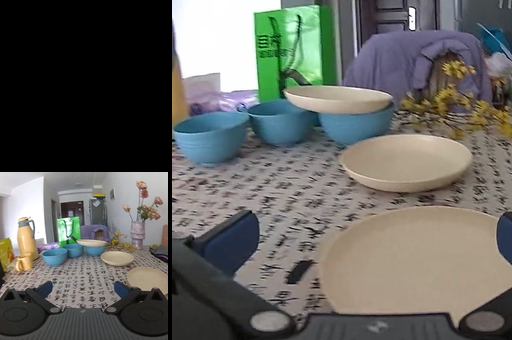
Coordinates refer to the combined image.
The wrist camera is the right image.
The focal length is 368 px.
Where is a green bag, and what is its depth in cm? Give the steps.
Position in the image: (292, 53)
Edges: (255, 55), (335, 49)
Span in the image = sqrt((335 - 255)^2 + (55 - 49)^2) = 80 px
True span ≈ 18.8 cm
Distance = focal length * true span / span in the image = 368 * 18.8 / 80 = 86.5 cm
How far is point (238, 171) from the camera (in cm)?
57.9
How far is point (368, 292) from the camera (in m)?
0.302
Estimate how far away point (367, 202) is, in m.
0.470
